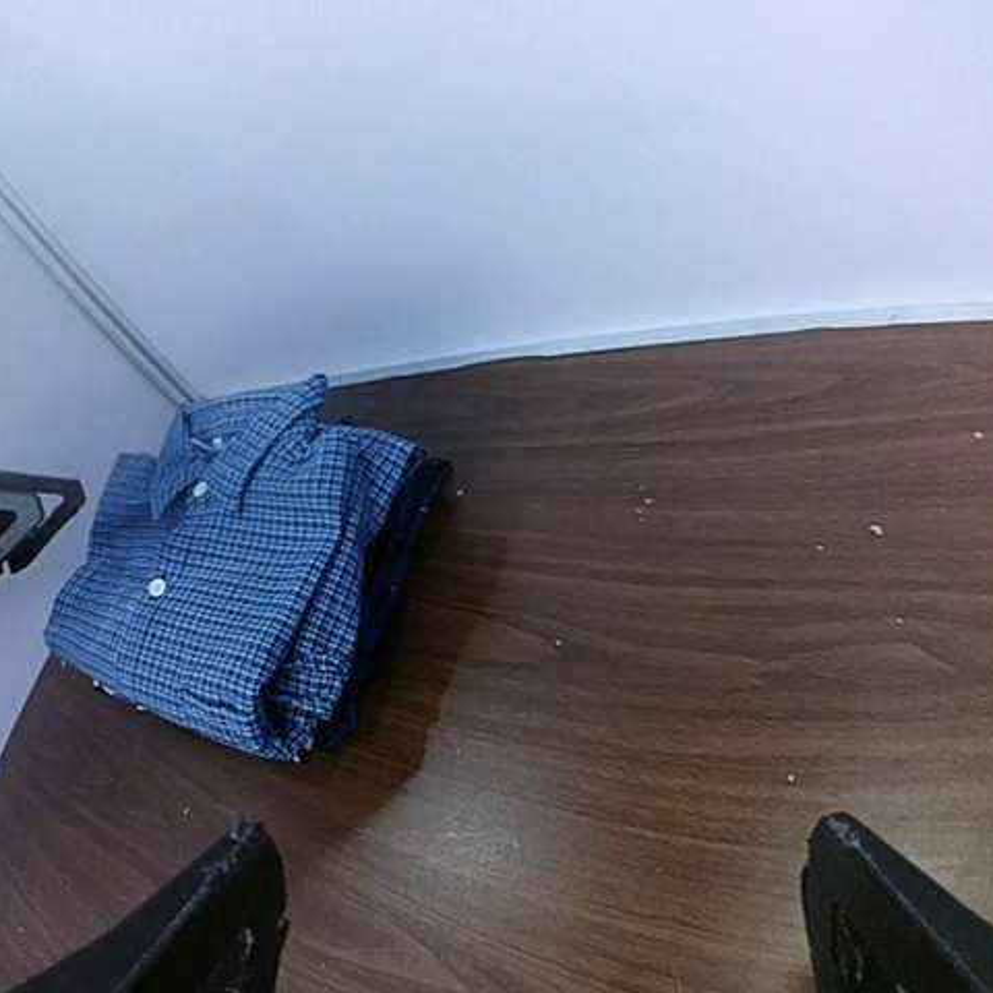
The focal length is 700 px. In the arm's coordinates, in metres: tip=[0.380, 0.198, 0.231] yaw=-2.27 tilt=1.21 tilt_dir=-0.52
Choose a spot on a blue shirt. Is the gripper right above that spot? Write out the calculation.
Blue shirt: at (214, 600)
Spot straight below the gripper: (770, 953)
Error right in the image ~ -0.273 m
Error up in the image ~ 0.199 m
Image right, in the arm's axes = (cos(yaw), sin(yaw)) = (cos(-2.27), sin(-2.27)) = (-0.644, -0.765)
Image up, in the arm's axes = (-sin(yaw), cos(yaw)) = (0.765, -0.644)
Move = error right * image right + error up * image up = -0.273 * (-0.644, -0.765) + 0.199 * (0.765, -0.644) = (0.328, 0.081) m
New position = tip + move = (0.380, 0.198) + (0.328, 0.081) = (0.708, 0.279) m
Length of the move = sqrt(0.328**2 + 0.081**2) = 0.338 m
Lined up (within 0.02 m)? 0.338 >= 0.02, so no
